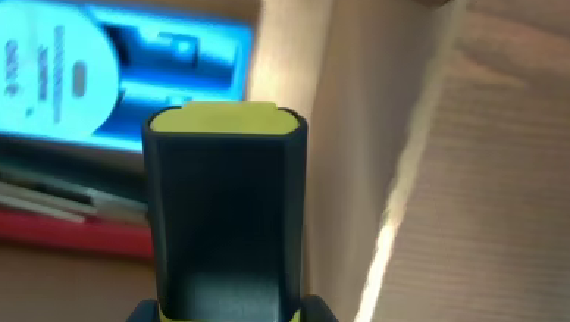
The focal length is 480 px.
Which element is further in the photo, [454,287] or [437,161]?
[454,287]

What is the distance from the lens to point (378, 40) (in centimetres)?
13.8

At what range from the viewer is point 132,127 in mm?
179

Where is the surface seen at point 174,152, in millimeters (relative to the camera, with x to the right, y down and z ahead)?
(-17, -1, 71)

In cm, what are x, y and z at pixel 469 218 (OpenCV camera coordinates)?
(8.8, 2.7, 23.9)

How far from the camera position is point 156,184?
7.3cm

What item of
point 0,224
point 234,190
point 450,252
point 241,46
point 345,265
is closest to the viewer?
point 234,190

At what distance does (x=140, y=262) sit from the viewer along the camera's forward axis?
0.209 meters

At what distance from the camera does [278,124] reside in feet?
0.245

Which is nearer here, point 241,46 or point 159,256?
point 159,256

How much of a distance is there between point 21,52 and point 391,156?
0.129 meters

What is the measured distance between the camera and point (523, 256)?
25.1 cm

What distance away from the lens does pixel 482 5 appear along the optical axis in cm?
19.6

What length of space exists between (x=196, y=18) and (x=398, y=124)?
0.087m

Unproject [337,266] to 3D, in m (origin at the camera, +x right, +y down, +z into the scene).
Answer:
(0.016, 0.033, 0.152)

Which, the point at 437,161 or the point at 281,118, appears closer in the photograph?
the point at 281,118

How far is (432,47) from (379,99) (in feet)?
0.104

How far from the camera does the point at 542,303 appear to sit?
265 mm

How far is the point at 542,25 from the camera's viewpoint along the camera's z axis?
0.202 metres

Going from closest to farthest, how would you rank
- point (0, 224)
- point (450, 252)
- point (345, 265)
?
point (345, 265) → point (0, 224) → point (450, 252)

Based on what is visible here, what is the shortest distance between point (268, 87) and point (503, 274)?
0.519 feet

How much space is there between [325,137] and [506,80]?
0.085 metres

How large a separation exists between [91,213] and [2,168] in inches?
1.63
